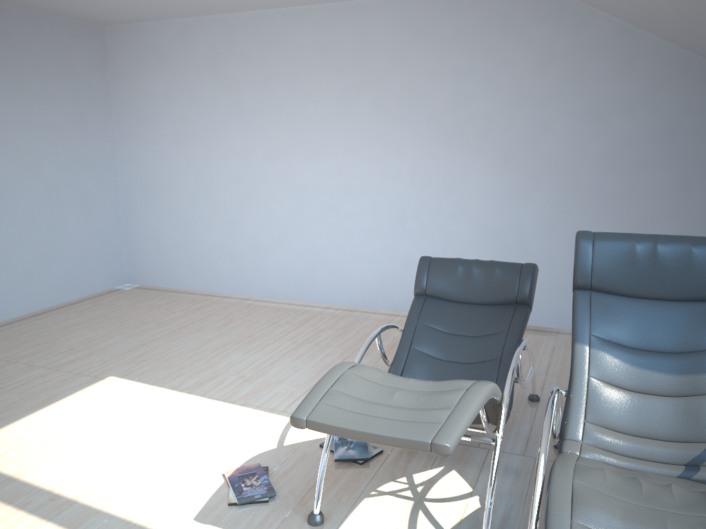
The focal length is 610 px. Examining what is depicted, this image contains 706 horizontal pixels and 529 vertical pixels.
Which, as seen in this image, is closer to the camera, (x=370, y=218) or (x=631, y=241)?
(x=631, y=241)

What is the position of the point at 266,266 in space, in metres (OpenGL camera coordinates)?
(-0.92, -0.03, -6.47)

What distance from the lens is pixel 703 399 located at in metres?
2.57

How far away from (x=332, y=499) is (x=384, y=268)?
10.6 feet

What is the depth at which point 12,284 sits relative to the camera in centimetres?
585

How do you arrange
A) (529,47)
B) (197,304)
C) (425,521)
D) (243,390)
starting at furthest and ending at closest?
(197,304)
(529,47)
(243,390)
(425,521)

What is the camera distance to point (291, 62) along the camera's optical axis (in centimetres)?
591

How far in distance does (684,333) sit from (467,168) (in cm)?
301

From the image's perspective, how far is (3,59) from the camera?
5.60 m

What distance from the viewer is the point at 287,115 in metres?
6.04

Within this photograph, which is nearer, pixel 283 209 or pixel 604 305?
pixel 604 305

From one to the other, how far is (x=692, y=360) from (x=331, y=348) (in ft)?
9.63

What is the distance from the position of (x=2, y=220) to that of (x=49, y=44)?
71.9 inches

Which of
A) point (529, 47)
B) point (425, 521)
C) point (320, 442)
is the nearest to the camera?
point (425, 521)

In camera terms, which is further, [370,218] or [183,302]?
[183,302]

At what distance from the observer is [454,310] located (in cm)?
373

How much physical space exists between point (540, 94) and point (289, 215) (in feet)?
8.71

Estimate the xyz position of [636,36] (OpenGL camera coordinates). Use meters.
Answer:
(2.21, 1.78, -4.76)

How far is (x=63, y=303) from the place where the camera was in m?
6.42

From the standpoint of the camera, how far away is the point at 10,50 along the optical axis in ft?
18.6

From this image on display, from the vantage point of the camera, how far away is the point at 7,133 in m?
5.70

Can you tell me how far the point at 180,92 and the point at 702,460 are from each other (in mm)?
5772

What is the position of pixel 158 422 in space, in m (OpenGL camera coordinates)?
(-1.20, -0.98, -3.77)
